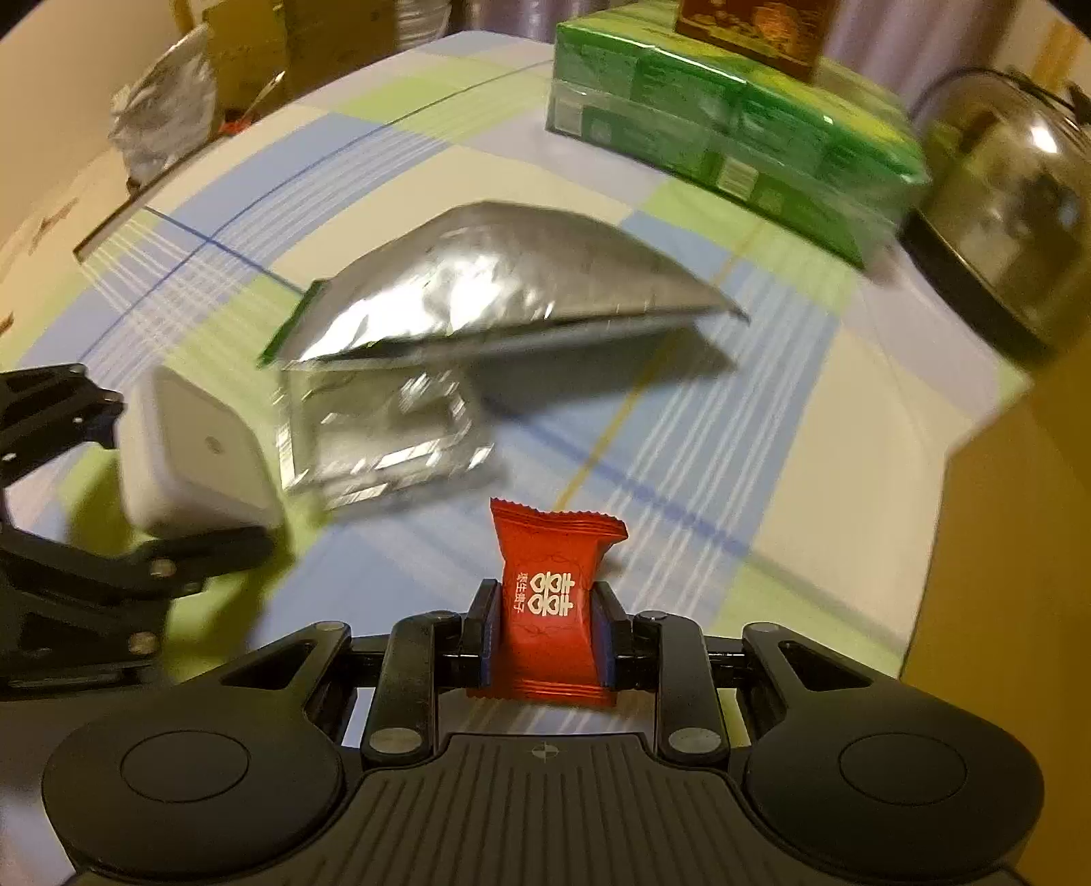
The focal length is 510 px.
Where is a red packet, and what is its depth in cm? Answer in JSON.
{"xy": [543, 660], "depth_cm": 12.9}
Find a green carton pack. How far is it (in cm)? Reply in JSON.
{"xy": [827, 158], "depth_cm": 23.0}
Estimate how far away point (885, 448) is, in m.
0.216
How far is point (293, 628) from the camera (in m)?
0.159
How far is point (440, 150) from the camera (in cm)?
29.8
